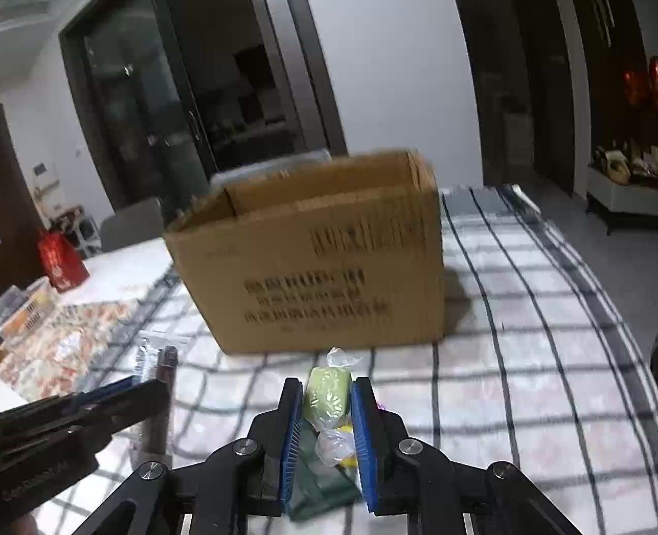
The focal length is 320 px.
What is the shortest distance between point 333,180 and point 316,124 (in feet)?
3.992

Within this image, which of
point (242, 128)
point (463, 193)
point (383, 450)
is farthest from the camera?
point (242, 128)

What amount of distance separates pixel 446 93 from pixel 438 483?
4.542 feet

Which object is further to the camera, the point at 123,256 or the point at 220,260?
the point at 123,256

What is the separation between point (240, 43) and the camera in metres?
2.837

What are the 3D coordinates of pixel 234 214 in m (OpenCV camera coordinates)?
(-0.119, -0.069, 0.386)

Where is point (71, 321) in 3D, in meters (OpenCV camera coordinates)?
(-0.593, 0.106, 0.538)

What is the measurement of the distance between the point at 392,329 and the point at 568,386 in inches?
6.72

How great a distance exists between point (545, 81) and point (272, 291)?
125.55 inches

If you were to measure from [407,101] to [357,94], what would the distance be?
0.211 m

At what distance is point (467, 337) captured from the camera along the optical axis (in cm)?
27.5

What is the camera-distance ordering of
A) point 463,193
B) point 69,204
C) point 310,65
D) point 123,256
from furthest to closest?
point 69,204, point 310,65, point 123,256, point 463,193

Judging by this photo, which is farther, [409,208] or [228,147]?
[228,147]

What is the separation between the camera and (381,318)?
0.872 feet

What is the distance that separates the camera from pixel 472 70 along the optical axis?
1.030m

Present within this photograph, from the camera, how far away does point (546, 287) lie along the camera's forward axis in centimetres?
30.0

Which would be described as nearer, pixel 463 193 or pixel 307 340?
pixel 307 340

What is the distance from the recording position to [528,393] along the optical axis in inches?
8.06

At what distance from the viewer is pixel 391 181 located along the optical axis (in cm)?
34.0

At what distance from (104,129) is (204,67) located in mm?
2123

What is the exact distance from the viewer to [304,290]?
260 mm

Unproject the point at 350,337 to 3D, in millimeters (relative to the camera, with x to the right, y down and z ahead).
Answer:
(20, 64, 284)

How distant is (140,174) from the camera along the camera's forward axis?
169.5 centimetres
